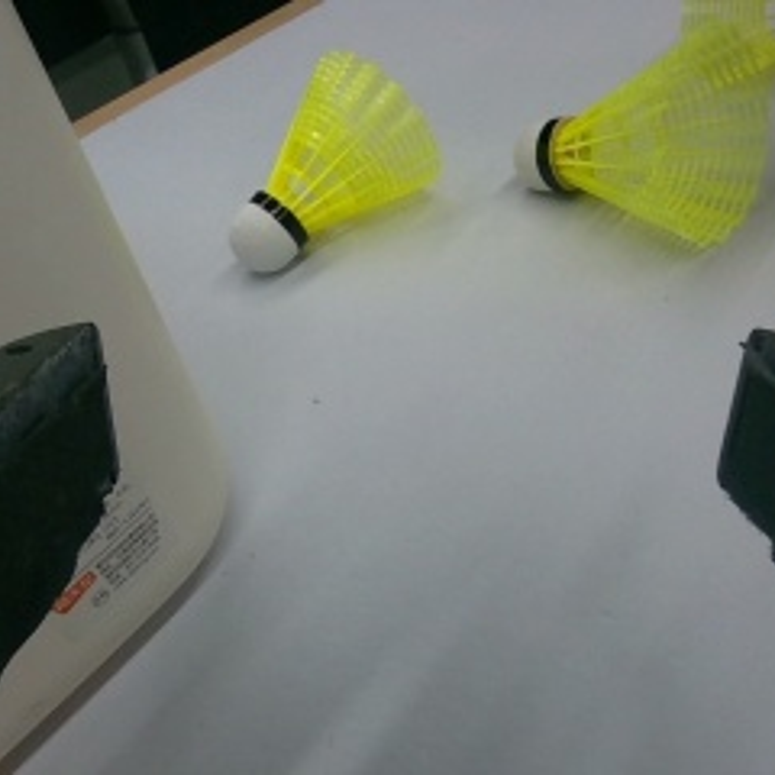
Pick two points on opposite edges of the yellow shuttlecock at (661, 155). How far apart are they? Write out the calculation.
Real span ≈ 5.9 cm
Endpoints: (621, 89), (716, 243)
Apparent span = √((716 − 621)² + (243 − 89)²) = 181 px
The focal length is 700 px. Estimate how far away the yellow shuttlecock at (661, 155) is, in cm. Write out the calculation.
Distance = focal length × real span ÷ apparent span = 700 × 5.9 ÷ 181 = 22.8 cm
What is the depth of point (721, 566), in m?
0.150
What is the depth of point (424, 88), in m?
0.371
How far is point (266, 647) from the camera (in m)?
0.157
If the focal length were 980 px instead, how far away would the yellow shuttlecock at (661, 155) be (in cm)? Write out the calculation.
Distance = focal length × real span ÷ apparent span = 980 × 5.9 ÷ 181 = 31.9 cm
